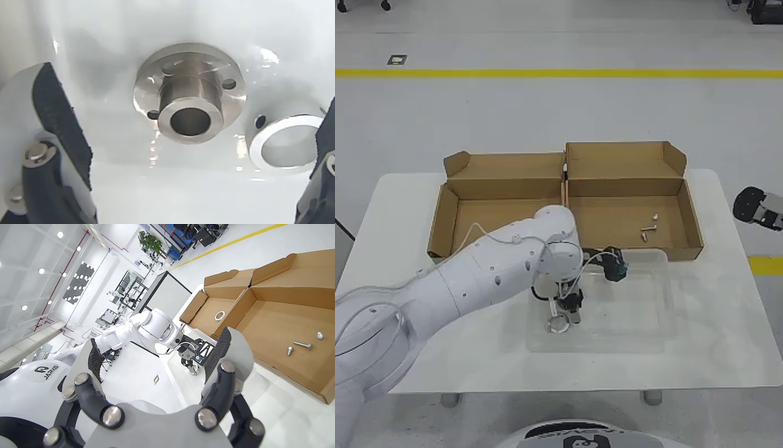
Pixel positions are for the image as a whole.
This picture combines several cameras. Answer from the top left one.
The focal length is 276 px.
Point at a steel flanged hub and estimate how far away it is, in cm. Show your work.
Position in the image: (190, 93)
Edge pixels: (157, 124), (226, 53)
Span in the image = sqrt((226 - 157)**2 + (124 - 53)**2) = 99 px
Actual span ~ 4.5 cm
Distance = focal length * actual span / span in the image = 276 * 4.5 / 99 = 12.5 cm
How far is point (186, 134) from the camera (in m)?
0.130
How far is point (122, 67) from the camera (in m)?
0.133
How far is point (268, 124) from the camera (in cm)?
14.1
